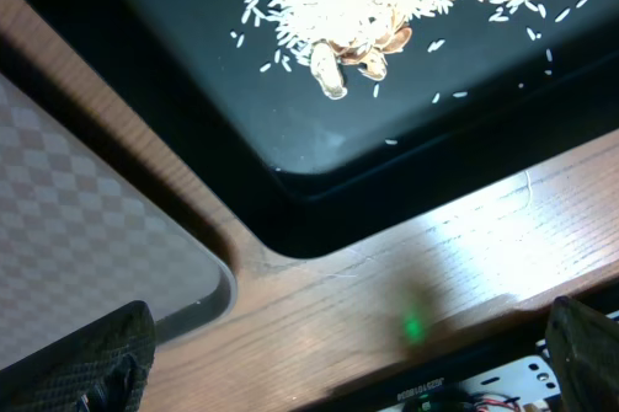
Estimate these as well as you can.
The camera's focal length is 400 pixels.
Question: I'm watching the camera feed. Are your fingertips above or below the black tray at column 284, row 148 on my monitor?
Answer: In the shot, the fingertips are below the black tray at column 284, row 148.

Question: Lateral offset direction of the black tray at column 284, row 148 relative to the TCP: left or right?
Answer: I'm going with left.

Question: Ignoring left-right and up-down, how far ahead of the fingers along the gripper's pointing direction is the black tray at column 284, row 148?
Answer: About 13.6 centimetres.

